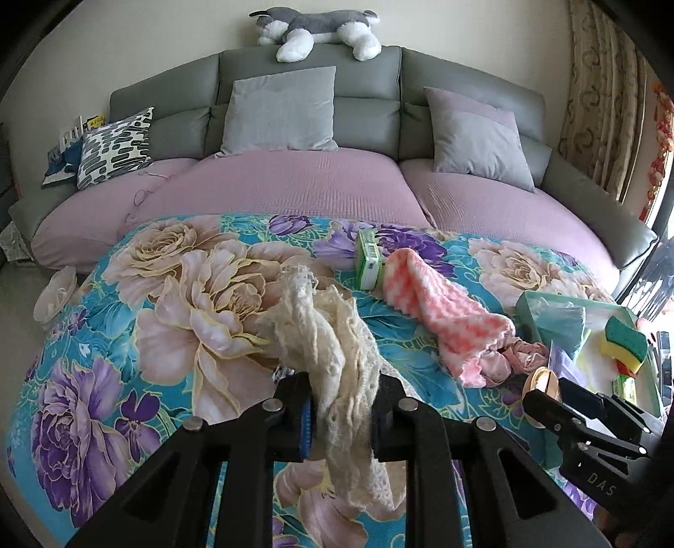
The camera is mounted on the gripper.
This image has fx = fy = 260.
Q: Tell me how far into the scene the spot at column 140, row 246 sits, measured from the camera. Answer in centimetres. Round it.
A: 35 centimetres.
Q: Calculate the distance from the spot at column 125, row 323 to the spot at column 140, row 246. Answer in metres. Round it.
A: 0.18 metres.
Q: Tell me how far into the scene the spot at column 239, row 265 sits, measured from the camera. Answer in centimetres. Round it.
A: 33 centimetres.
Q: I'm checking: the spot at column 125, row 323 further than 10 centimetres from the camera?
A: Yes.
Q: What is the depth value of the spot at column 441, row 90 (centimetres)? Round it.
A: 70 centimetres.
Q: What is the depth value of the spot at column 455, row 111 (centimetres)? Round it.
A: 67 centimetres.
